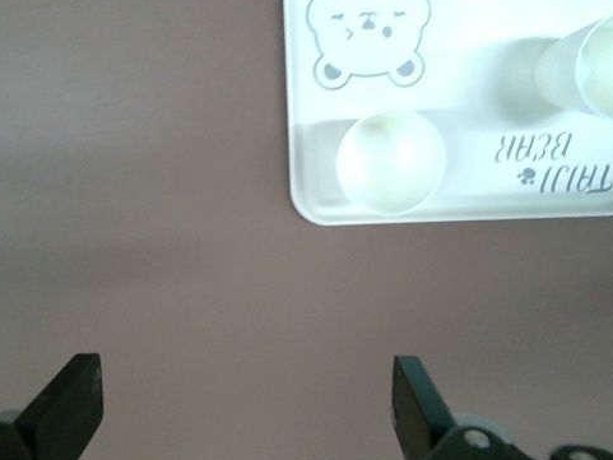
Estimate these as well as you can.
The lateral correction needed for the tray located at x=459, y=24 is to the right.
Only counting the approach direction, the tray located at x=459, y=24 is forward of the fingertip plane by 26.4 centimetres.
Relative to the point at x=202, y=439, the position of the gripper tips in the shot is higher.
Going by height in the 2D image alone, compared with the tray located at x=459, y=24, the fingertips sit lower.
